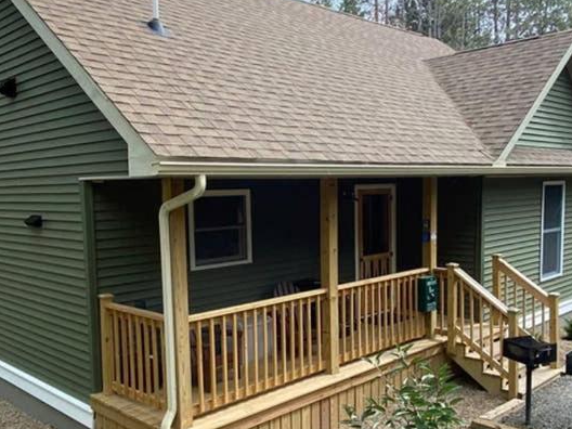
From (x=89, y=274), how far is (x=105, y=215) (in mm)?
603

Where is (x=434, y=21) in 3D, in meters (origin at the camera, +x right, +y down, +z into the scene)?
(6.84, -8.93, 24.66)

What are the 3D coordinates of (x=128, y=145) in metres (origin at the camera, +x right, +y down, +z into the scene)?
(-1.28, -0.56, 4.31)

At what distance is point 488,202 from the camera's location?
801 cm

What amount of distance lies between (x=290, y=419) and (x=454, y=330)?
2680 mm

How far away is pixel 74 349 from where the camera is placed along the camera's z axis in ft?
18.5

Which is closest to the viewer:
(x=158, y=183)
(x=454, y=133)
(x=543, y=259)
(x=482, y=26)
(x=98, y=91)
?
(x=98, y=91)

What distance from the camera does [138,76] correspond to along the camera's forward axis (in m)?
5.02

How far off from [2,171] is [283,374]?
4220 millimetres

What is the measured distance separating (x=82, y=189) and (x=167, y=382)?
2.03 metres

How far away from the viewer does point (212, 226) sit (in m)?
6.62

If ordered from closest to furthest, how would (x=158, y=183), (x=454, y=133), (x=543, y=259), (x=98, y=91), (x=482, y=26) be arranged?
(x=98, y=91)
(x=158, y=183)
(x=454, y=133)
(x=543, y=259)
(x=482, y=26)

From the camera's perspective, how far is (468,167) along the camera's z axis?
695cm

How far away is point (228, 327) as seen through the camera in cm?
606

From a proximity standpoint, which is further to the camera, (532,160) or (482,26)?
(482,26)

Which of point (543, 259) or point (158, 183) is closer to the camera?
point (158, 183)

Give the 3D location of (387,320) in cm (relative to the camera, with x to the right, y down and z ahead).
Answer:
(124, 129, 666)

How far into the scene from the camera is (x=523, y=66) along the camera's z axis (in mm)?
9574

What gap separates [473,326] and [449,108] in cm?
371

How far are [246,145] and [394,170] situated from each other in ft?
6.36

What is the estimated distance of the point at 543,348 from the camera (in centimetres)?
539

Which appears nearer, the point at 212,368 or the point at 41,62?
the point at 212,368

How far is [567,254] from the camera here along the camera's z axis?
10289mm
